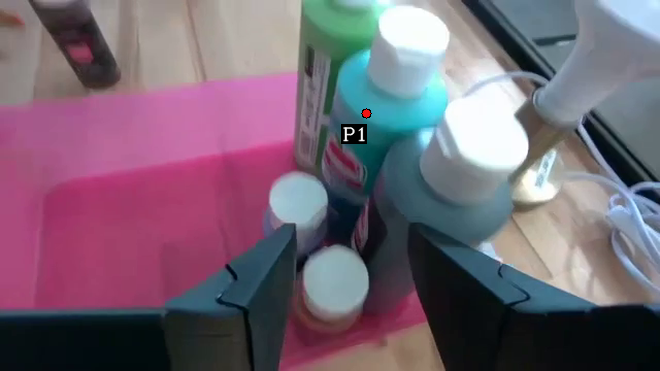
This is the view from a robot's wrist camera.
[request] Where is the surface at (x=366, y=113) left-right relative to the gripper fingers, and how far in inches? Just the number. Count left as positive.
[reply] -0.2
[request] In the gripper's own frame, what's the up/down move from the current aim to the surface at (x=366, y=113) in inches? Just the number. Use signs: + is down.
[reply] -1.3
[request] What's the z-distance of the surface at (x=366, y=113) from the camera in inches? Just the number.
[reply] 5.4
